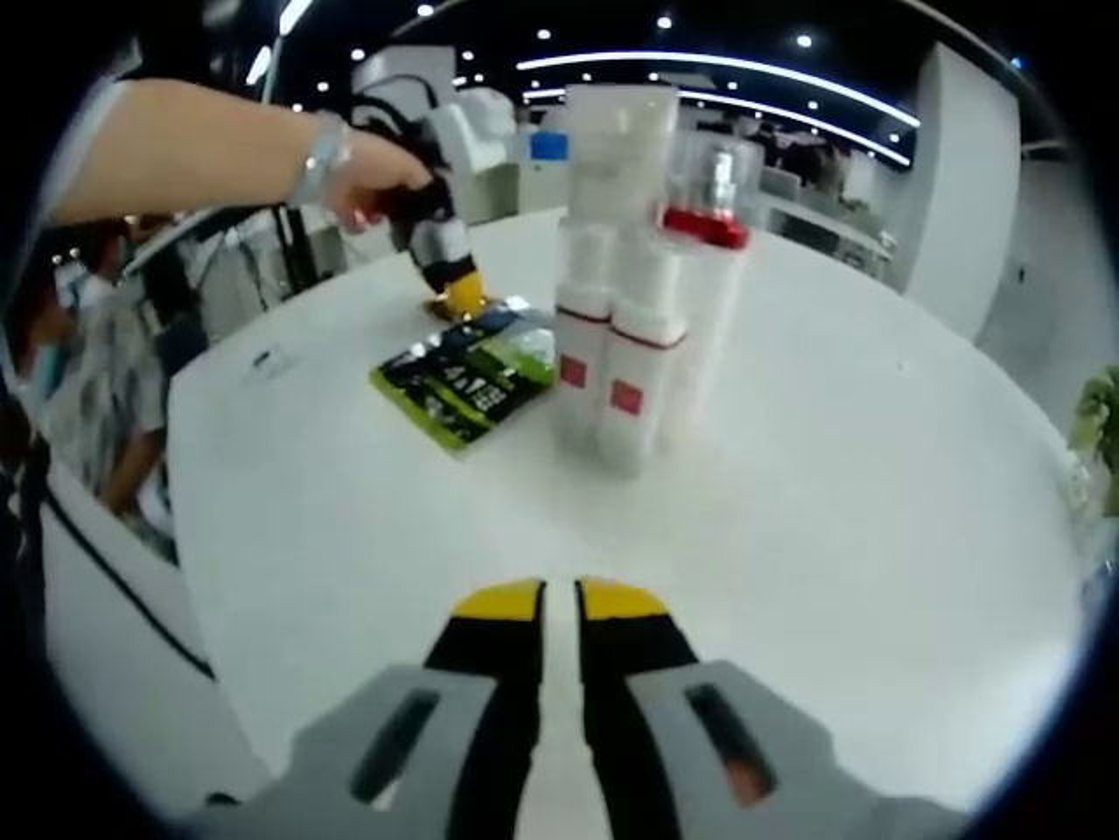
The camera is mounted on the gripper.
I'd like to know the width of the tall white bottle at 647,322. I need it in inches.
About 1.1 in, judging by the image.
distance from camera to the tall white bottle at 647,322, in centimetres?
About 13.4 cm from the camera.
